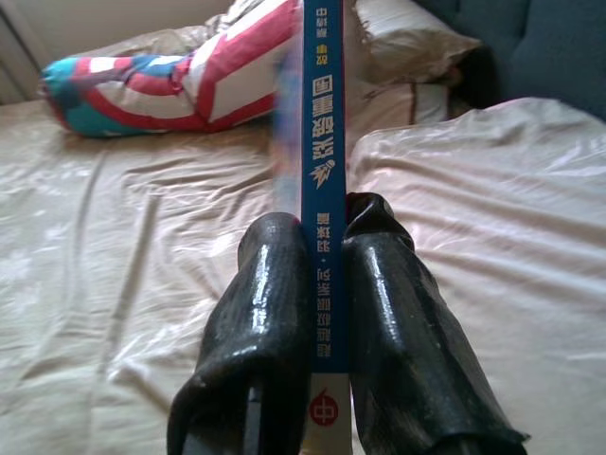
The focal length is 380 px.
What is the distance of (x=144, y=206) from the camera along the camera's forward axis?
798mm

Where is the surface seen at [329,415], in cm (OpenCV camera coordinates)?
(0.6, 4.1, 8.1)

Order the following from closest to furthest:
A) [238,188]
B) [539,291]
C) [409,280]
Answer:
1. [409,280]
2. [539,291]
3. [238,188]

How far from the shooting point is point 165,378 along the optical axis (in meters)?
0.478

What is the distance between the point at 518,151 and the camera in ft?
1.861

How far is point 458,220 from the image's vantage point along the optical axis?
1.585 feet

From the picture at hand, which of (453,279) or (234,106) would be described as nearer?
(453,279)

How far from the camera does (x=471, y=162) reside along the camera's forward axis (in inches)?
22.36

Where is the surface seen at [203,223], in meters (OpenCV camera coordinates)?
(-0.188, -0.002, 0.736)

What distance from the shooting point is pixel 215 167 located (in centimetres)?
87.4

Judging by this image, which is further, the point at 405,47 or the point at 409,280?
the point at 405,47

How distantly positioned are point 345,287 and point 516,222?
453mm

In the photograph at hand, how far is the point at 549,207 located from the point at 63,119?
1146mm

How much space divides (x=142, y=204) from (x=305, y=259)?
80.4 cm

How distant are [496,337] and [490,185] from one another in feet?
0.778

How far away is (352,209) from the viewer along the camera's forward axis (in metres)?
0.086

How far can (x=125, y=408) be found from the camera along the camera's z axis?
1.501 ft

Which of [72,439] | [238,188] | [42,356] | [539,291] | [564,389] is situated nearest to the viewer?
[564,389]

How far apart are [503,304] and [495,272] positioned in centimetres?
4.1

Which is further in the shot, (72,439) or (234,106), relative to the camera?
(234,106)

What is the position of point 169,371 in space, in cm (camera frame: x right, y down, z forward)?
(-16.8, 18.8, 48.5)

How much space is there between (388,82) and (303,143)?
0.878m

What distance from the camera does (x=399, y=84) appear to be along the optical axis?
88.4 cm
